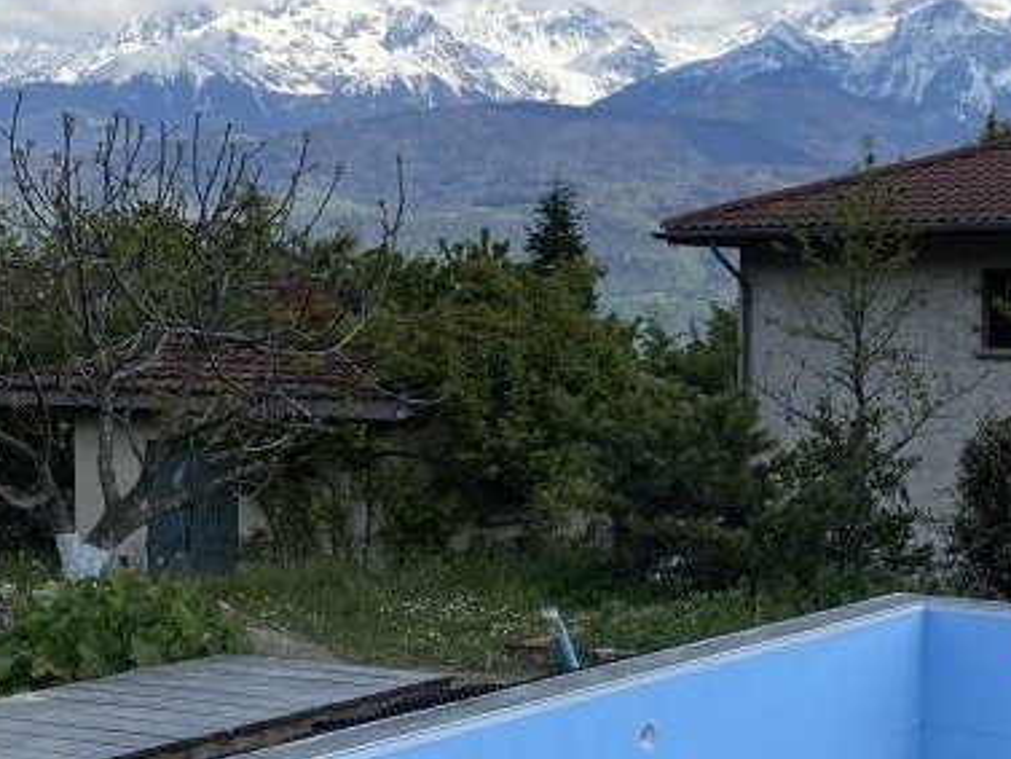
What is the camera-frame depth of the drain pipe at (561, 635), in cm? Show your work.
Edge pixels: (551, 605), (572, 672)
Real size across the line of sight ~ 29.4 cm
Size in the image = sqrt((572 - 551)**2 + (672 - 605)**2) = 70 px
Focal length ~ 1950 px
Depth = focal length * real size / size in the image = 1950 * 29.4 / 70 = 819.0 cm
